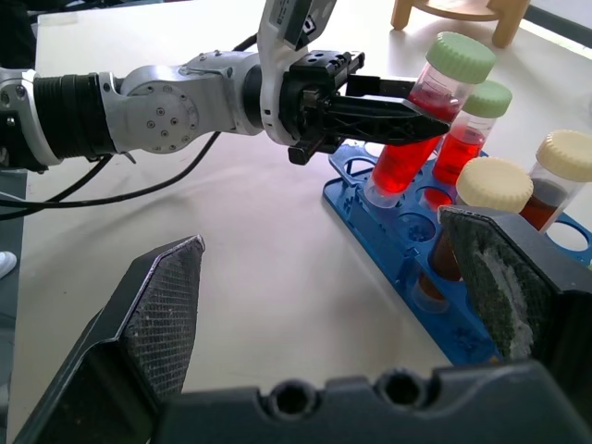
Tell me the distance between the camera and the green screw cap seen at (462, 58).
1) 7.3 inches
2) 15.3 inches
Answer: 1)
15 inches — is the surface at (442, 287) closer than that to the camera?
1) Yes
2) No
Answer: 1)
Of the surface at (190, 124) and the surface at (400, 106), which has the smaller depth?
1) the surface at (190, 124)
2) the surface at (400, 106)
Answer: 2)
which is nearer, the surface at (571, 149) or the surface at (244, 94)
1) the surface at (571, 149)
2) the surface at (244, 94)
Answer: 1)
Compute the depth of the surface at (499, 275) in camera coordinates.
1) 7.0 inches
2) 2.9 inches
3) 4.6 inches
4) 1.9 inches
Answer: 2)
